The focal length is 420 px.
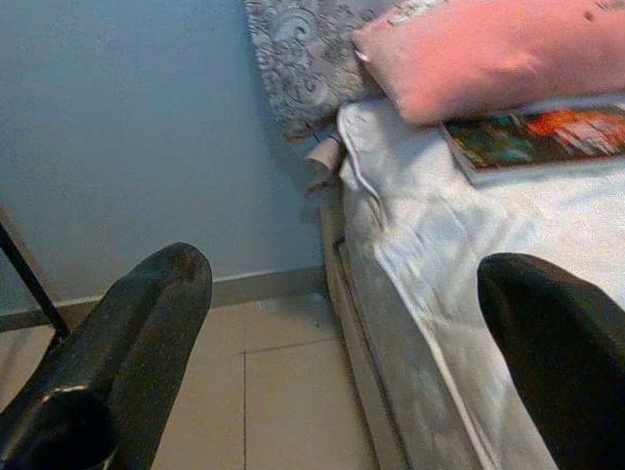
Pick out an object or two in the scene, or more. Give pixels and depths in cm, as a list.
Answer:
- book (543, 135): 44.2 cm
- pink pillow (497, 46): 47.7 cm

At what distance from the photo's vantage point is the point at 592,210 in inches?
13.28

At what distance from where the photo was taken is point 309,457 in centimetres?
79.6

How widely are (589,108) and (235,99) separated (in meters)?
0.620

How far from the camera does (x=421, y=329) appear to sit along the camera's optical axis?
36.7cm

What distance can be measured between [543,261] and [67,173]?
998 millimetres

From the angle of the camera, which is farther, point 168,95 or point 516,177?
point 168,95

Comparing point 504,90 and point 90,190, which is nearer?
point 504,90

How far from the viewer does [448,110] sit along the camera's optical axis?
1.602ft

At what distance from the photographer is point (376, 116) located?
2.093ft

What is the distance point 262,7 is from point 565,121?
471mm

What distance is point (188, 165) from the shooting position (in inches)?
35.89

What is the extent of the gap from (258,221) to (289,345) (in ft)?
0.996

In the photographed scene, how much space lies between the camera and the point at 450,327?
33.5cm

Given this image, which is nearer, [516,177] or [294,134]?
[516,177]

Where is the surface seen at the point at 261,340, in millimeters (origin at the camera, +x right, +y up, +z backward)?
(-124, -256, -1025)

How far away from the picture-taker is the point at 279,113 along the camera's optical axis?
2.306 feet

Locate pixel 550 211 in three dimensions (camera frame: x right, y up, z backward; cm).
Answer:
(19.9, 1.9, -34.8)
